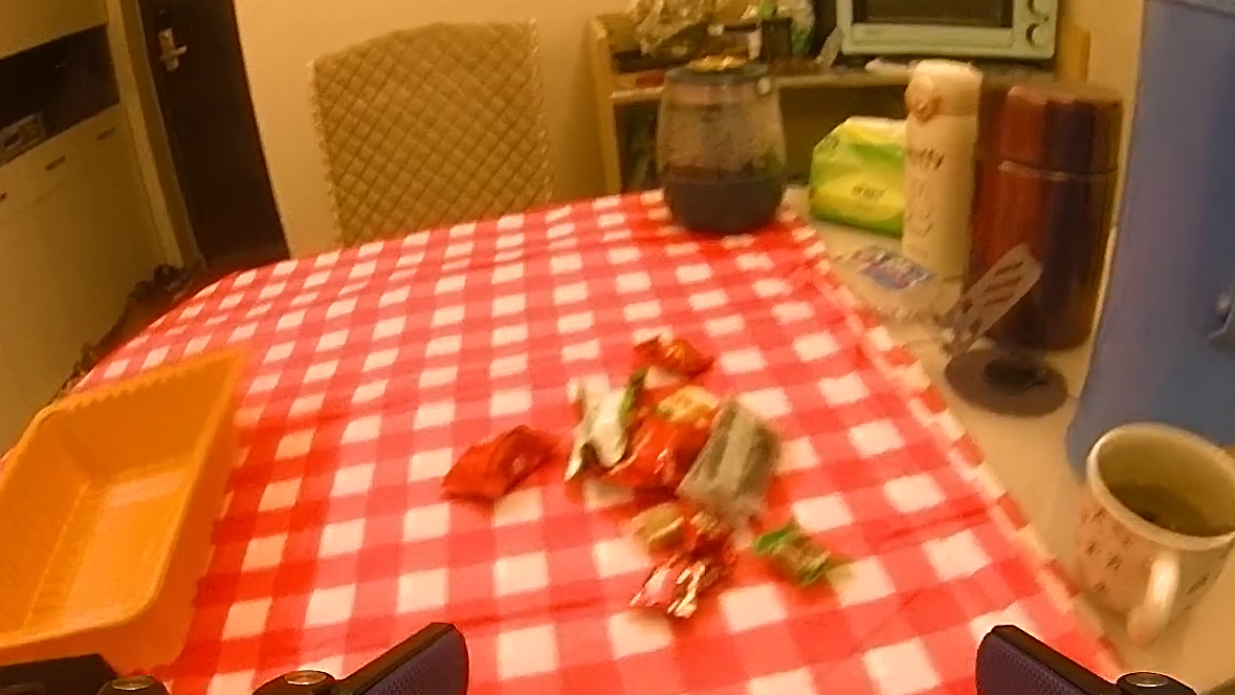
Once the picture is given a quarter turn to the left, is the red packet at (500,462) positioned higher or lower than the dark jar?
lower
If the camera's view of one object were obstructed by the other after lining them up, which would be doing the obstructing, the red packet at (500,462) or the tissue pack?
the red packet
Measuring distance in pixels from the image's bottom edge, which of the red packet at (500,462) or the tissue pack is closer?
the red packet
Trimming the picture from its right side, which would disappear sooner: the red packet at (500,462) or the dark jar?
the dark jar
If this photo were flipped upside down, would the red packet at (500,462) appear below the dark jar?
no
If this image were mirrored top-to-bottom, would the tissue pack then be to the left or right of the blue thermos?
left
